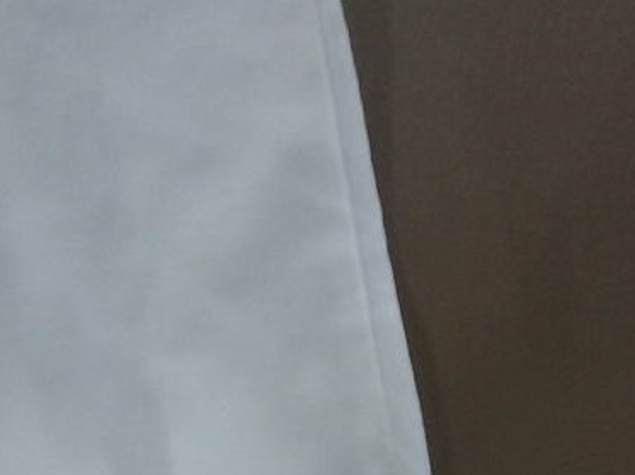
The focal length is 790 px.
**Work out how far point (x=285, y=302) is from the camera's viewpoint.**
17.3 centimetres

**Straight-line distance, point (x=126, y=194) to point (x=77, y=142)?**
1.6 centimetres

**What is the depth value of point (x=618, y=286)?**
16.6 centimetres

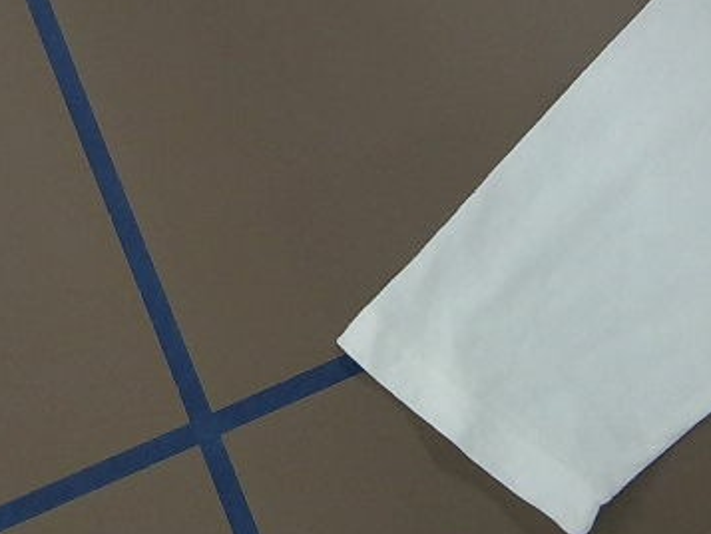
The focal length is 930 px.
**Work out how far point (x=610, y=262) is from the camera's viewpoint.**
40.7 centimetres

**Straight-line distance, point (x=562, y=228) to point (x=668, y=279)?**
5.0 centimetres

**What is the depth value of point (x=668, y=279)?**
40.6 centimetres

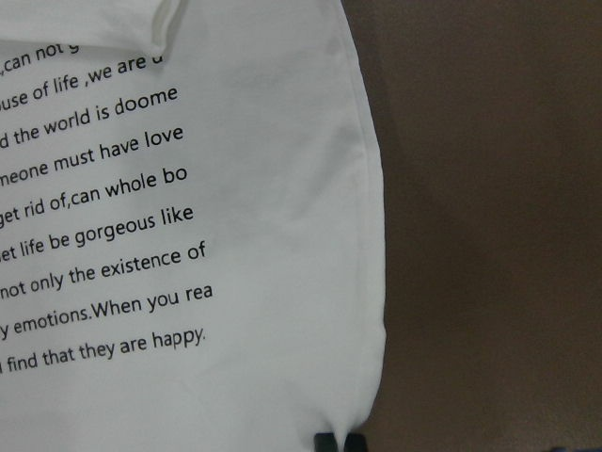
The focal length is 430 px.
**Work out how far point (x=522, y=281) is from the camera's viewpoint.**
21.4 centimetres

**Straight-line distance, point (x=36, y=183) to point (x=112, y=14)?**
10.7 centimetres

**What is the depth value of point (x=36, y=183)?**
25.7 centimetres

